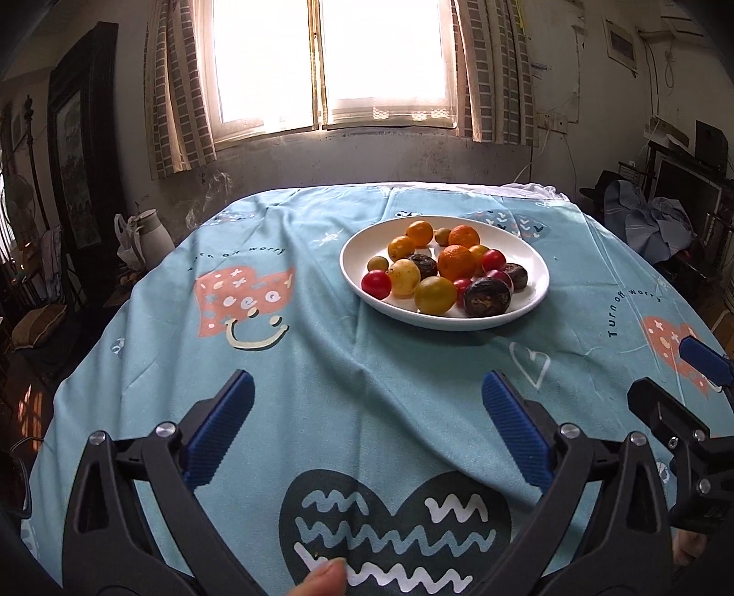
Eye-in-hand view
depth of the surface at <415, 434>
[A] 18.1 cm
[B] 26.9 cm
A

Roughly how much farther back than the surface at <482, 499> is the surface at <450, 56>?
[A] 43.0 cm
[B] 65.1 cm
B

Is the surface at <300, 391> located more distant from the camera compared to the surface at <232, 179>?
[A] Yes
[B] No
B

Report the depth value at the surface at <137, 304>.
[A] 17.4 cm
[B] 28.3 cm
B

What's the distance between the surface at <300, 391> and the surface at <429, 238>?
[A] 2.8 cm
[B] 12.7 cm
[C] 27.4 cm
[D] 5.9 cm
C

